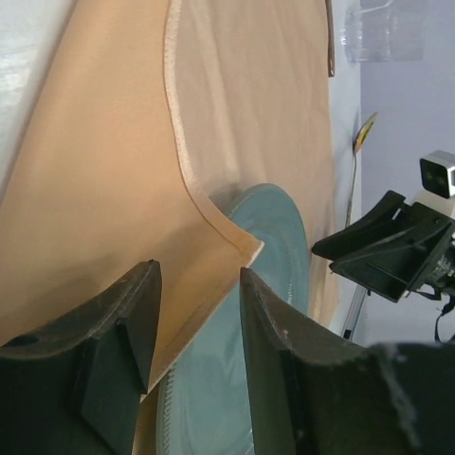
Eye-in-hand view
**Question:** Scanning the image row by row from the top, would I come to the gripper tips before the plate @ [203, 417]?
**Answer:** yes

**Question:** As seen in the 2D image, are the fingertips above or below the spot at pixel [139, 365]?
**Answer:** above

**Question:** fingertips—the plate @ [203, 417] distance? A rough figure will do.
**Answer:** 0.11 m

